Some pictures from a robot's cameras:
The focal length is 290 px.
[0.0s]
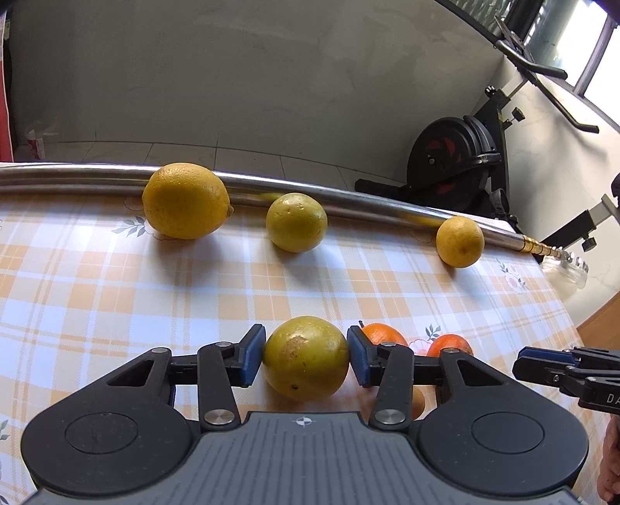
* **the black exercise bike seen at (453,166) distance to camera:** 101.1 centimeters
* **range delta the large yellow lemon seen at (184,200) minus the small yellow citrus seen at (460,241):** -9.1 centimeters
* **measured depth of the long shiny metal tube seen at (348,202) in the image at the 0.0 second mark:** 27.3 centimeters
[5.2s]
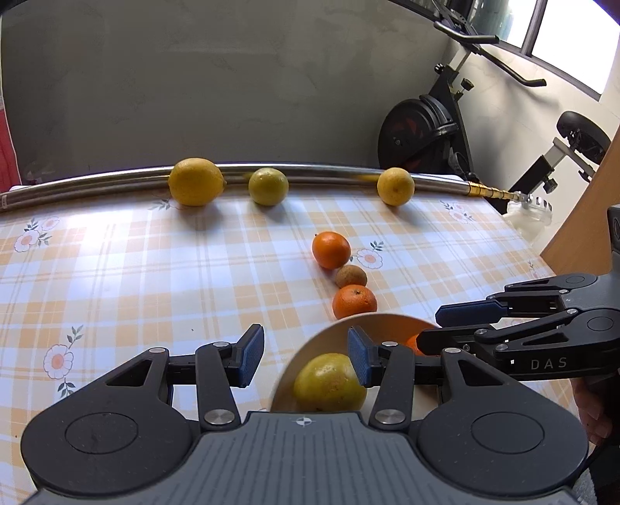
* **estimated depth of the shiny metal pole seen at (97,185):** 28.7 centimeters
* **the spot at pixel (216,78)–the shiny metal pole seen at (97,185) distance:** 102.5 centimeters
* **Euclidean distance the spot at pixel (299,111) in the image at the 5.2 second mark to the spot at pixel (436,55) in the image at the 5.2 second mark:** 85.8 centimeters
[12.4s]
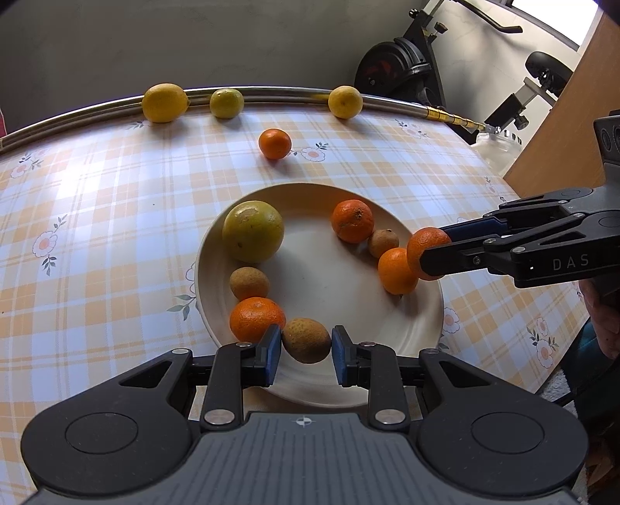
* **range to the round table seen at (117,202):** 23.9 centimeters
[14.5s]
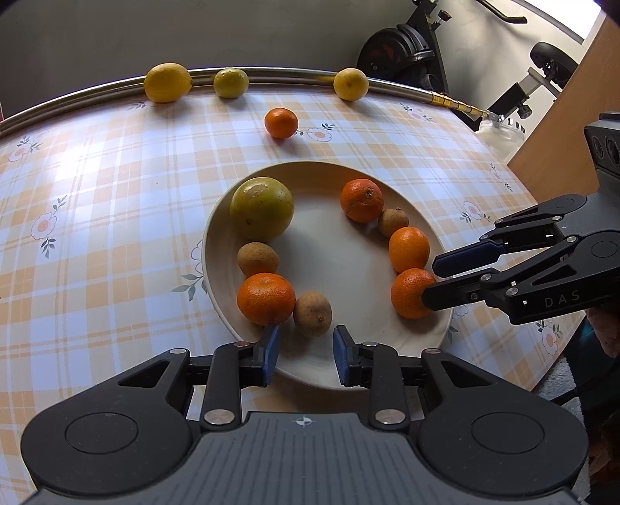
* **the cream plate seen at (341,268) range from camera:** 22.9 centimeters
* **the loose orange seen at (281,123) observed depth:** 28.7 centimeters
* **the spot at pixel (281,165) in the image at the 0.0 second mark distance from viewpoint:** 124.6 centimeters
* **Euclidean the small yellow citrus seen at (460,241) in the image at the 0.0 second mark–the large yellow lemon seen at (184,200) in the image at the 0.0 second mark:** 25.3 centimeters
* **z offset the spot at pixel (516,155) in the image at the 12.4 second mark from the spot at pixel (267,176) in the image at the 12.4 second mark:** 32.3 centimeters
